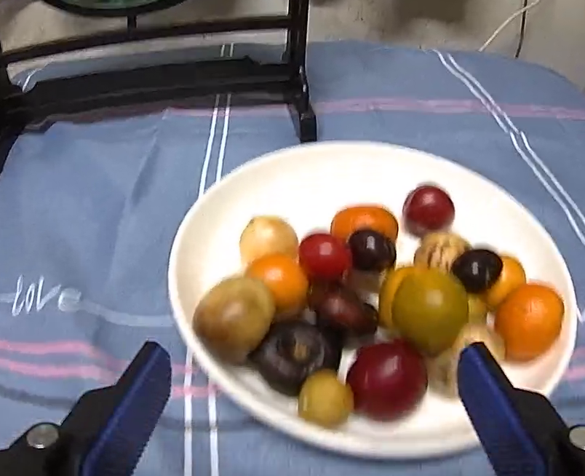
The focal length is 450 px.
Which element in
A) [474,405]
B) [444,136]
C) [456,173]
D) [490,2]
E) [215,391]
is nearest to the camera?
[474,405]

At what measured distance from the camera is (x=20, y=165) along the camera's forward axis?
1.287 feet

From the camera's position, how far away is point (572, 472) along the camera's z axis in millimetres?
64

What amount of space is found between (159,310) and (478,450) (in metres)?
0.206

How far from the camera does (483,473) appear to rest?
191mm

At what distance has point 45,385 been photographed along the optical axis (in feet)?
0.734

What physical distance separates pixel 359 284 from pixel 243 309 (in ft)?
0.280

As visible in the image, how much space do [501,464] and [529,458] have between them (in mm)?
14

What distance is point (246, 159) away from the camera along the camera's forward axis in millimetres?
408

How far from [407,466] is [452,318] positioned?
0.260 ft

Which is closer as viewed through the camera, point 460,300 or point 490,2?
point 460,300

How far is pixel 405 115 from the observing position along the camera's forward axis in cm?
45.2

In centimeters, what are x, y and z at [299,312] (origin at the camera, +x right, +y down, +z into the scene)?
(0.4, 4.1, 24.3)

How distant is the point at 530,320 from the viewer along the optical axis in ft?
0.698

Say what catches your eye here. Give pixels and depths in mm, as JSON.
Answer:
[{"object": "desk", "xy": [20, 217], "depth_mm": 333}]

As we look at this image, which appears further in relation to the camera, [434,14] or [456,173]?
[434,14]

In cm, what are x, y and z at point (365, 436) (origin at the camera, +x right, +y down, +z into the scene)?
(3.3, 9.3, 19.2)

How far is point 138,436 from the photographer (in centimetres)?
9.3
